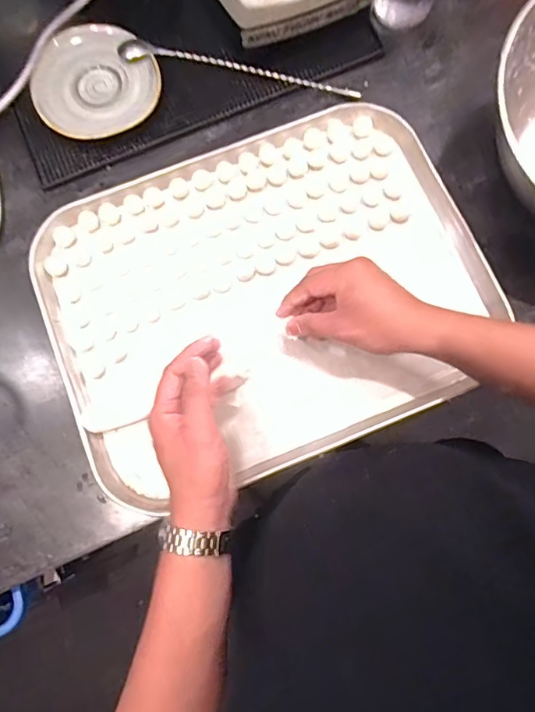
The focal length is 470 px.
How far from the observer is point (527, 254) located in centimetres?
54.7

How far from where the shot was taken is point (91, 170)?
1.839ft

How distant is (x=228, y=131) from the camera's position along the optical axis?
57.3 centimetres

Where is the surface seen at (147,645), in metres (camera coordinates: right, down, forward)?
(-0.090, 0.217, 0.354)

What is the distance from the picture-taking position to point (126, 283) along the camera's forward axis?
0.551 meters

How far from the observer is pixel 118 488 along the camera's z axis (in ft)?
1.589

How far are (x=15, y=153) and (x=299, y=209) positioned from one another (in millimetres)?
343

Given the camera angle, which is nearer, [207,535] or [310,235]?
[207,535]

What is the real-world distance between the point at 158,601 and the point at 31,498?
0.694ft

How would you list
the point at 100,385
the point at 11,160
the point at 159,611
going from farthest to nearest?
the point at 11,160, the point at 100,385, the point at 159,611

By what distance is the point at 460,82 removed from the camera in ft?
1.896

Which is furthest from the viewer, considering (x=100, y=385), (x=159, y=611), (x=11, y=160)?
(x=11, y=160)

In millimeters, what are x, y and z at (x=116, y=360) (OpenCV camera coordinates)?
(-166, 5, 521)

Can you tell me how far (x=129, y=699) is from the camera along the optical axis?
1.112 feet

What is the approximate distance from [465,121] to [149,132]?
383 millimetres

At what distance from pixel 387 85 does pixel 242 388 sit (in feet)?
1.354

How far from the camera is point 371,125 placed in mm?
559

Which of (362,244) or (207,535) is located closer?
(207,535)

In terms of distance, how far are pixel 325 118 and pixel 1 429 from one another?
51.3cm

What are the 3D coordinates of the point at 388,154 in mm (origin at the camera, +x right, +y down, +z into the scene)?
(143, -238, 558)

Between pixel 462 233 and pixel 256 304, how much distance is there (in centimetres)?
24.1

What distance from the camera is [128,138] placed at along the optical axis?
0.566 metres

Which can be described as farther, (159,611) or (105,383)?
(105,383)
